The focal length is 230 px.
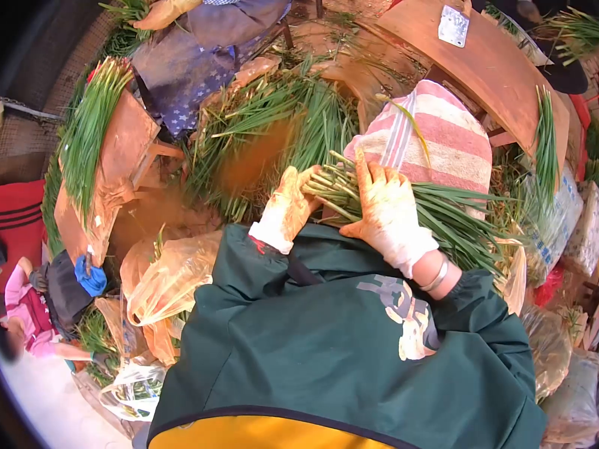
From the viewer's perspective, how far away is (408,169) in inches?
13.21

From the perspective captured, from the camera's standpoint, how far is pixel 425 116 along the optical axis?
1.004 feet

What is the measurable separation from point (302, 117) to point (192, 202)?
527mm

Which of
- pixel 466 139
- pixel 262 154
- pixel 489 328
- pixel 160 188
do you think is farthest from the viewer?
pixel 160 188

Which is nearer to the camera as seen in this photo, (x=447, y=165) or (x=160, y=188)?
(x=447, y=165)

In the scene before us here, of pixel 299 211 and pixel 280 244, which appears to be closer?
pixel 280 244

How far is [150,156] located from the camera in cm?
63.9

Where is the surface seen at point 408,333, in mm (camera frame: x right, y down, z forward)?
(110, 113, 198)

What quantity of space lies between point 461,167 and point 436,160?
5.1 centimetres

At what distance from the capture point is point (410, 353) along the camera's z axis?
7.40 inches

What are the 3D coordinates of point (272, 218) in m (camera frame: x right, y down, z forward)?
(-0.036, -0.009, 0.314)

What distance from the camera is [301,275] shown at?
35.1 cm

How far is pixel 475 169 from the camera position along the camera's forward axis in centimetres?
30.2

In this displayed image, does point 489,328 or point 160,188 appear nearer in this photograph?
point 489,328

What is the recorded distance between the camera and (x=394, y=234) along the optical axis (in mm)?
273

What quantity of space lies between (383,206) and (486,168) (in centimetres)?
23.4

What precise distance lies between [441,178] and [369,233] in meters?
0.167

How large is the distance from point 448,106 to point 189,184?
883mm

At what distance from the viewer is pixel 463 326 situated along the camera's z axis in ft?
0.727

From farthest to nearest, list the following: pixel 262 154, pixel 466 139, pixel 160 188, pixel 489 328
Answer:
pixel 160 188 > pixel 262 154 > pixel 466 139 > pixel 489 328

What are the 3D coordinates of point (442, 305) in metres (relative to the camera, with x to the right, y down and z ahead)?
(0.193, 0.112, 0.255)

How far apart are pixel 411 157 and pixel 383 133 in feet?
0.197

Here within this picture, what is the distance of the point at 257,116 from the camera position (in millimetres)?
672
